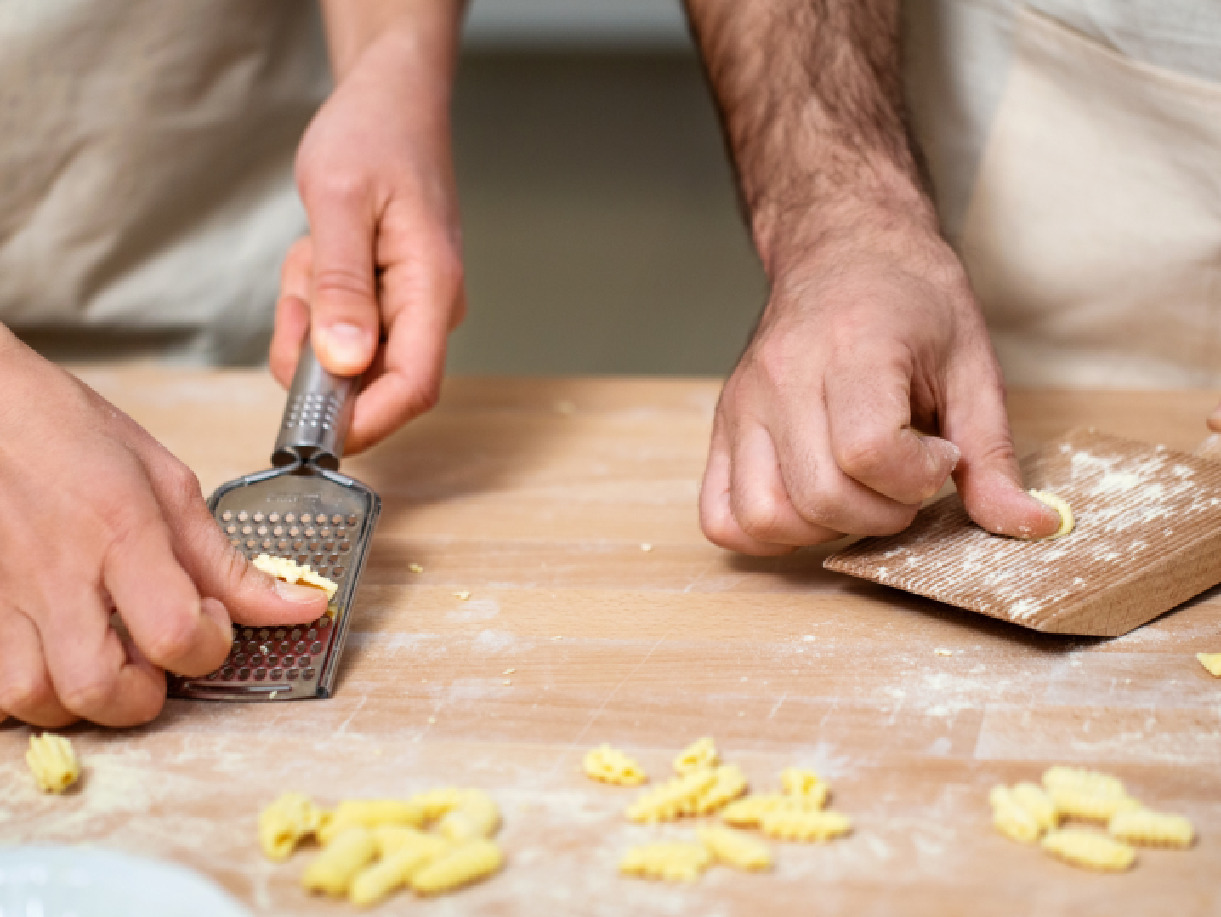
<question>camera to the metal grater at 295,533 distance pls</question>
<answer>26.6 inches.</answer>
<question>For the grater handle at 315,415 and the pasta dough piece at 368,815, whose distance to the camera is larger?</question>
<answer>The grater handle.</answer>
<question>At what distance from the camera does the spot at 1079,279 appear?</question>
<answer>35.1 inches.</answer>
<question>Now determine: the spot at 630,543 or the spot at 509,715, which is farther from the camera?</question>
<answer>The spot at 630,543.</answer>
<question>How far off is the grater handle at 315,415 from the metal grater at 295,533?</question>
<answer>2.5 inches.</answer>
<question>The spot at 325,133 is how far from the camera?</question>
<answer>31.5 inches.</answer>
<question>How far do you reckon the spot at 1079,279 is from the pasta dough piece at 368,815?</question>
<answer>19.9 inches.</answer>
